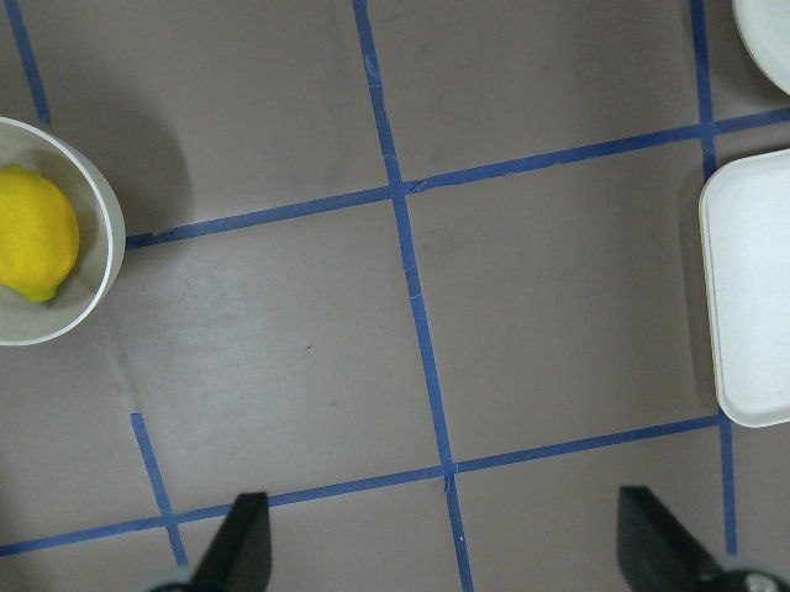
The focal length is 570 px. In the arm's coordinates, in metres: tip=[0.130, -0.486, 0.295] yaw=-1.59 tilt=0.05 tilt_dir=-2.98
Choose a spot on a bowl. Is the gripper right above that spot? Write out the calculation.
Bowl: pixel (29, 323)
Spot straight below the gripper: (409, 307)
Error right in the picture ≈ -0.273 m
Error up in the picture ≈ 0.005 m (as if seen from straight overhead; perspective puts the point's pixel below the landing spot)
Picture right, in the arm's axes = (cos(yaw), sin(yaw)) = (cos(-1.59), sin(-1.59)) = (-0.019, -1.000)
Picture up, in the arm's axes = (-sin(yaw), cos(yaw)) = (1.000, -0.019)
Move = error right × picture right + error up × picture up = -0.273 × (-0.019, -1.000) + 0.005 × (1.000, -0.019) = (0.010, 0.273) m
New position = tip + move = (0.130, -0.486) + (0.010, 0.273) = (0.140, -0.213) m
Length of the move = √(0.010² + 0.273²) = 0.273 m
Lined up (within 0.02 m)? 0.273 ≥ 0.02, so no
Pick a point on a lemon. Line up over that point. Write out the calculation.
Lemon: pixel (40, 231)
Spot straight below the gripper: (409, 307)
Error right in the picture ≈ -0.250 m
Error up in the picture ≈ 0.070 m
Picture right, in the arm's axes = (cos(yaw), sin(yaw)) = (cos(-1.59), sin(-1.59)) = (-0.019, -1.000)
Picture up, in the arm's axes = (-sin(yaw), cos(yaw)) = (1.000, -0.019)
Move = error right × picture right + error up × picture up = -0.250 × (-0.019, -1.000) + 0.070 × (1.000, -0.019) = (0.075, 0.249) m
New position = tip + move = (0.130, -0.486) + (0.075, 0.249) = (0.205, -0.237) m
Length of the move = √(0.075² + 0.249²) = 0.260 m
Lined up before moving (within 0.02 m)? 0.260 ≥ 0.02, so no
